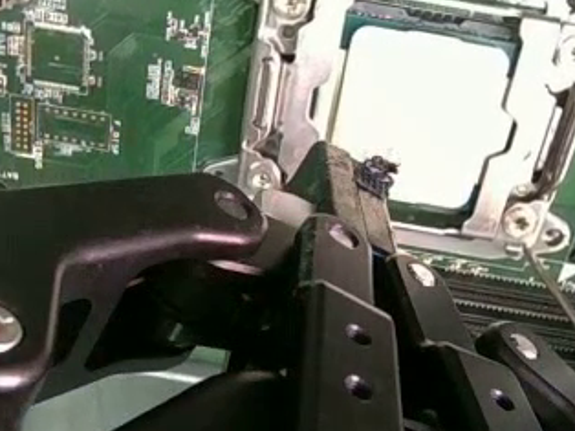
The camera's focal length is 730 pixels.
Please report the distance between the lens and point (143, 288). 10.4 cm.
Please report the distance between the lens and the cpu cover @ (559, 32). 17.1 cm.
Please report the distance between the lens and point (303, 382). 8.1 cm.
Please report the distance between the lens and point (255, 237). 10.9 cm.
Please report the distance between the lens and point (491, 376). 9.9 cm.
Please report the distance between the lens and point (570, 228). 20.0 cm.
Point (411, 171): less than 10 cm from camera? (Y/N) N.
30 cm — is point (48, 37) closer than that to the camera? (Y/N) Y.
